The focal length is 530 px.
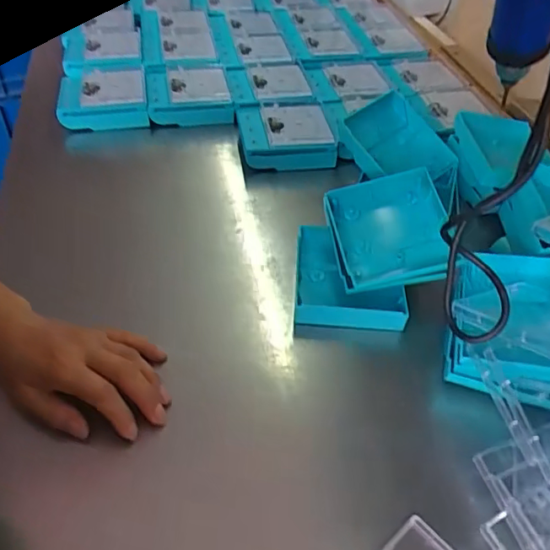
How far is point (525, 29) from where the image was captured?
37.1 cm

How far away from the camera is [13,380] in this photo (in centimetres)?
39.9

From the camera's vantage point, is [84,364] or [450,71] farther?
[450,71]

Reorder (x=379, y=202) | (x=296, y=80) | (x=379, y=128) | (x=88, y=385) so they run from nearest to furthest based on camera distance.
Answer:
(x=88, y=385) < (x=379, y=202) < (x=379, y=128) < (x=296, y=80)

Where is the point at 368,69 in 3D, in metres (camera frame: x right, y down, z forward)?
(0.136, -0.300, 0.769)

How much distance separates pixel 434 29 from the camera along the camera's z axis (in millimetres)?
922

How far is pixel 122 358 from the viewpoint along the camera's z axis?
401mm

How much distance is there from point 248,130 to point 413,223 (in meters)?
0.257

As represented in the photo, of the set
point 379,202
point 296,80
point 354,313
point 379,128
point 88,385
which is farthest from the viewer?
point 296,80

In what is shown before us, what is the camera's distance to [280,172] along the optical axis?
638 millimetres

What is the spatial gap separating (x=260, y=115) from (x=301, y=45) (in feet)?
0.800

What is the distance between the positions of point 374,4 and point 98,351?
0.854 metres

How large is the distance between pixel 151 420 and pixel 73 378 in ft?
0.216

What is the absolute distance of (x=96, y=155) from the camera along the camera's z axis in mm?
678

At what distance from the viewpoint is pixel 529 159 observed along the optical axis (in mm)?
329

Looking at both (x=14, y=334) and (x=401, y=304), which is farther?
(x=401, y=304)

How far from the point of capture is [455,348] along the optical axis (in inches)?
17.08

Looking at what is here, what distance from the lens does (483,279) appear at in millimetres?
472

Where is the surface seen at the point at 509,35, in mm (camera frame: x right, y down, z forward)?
(168, -171, 377)

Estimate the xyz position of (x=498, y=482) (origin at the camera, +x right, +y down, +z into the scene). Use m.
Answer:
(0.154, 0.143, 0.364)

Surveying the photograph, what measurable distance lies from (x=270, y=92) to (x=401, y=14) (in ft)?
1.254

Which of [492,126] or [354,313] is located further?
[492,126]

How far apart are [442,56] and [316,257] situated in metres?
0.473
